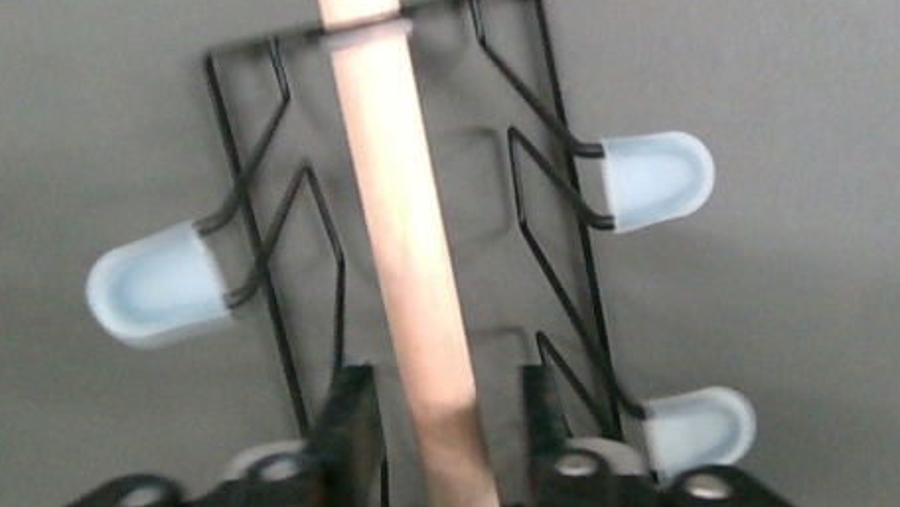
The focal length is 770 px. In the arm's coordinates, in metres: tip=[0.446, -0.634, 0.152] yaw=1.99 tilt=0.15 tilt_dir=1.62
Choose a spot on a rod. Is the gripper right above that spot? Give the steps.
Rod: pixel (445, 433)
Spot straight below the gripper: (449, 443)
Gap right in the image ≈ -0.002 m
Gap up in the image ≈ 0.008 m
Image right, in the arm's axes = (cos(yaw), sin(yaw)) = (cos(1.99), sin(1.99)) = (-0.407, 0.913)
Image up, in the arm's axes = (-sin(yaw), cos(yaw)) = (-0.913, -0.407)
Move = gap right × image right + gap up × image up = -0.002 × (-0.407, 0.913) + 0.008 × (-0.913, -0.407) = (-0.006, -0.005) m
Goal = tip + move = (0.446, -0.634) + (-0.006, -0.005) = (0.440, -0.639) m
Length of the move = √((-0.006)² + (-0.005)²) = 0.008 m
Lined up (within 0.02 m)? 0.008 < 0.02, so yes
